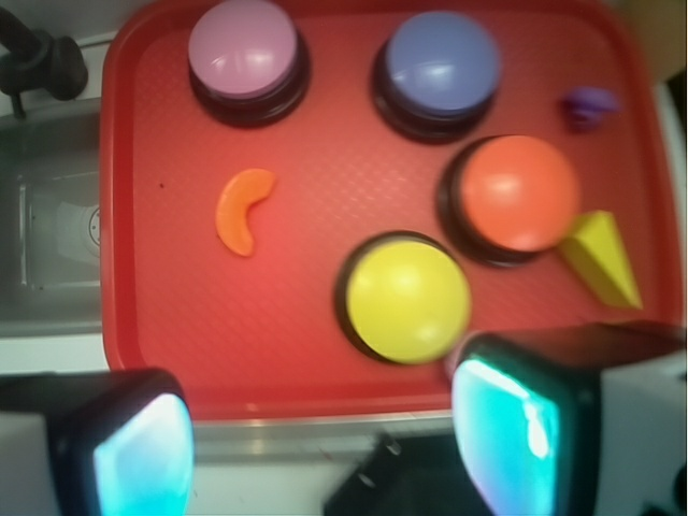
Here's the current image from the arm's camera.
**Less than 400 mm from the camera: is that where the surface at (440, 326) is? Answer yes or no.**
Yes.

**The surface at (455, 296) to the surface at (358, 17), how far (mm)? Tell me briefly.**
About 216 mm apart.

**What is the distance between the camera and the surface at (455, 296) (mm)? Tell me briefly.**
213 mm from the camera.

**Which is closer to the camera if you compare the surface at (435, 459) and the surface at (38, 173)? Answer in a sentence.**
It's the surface at (435, 459).

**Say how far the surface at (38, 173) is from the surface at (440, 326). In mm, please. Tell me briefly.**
Looks like 313 mm.

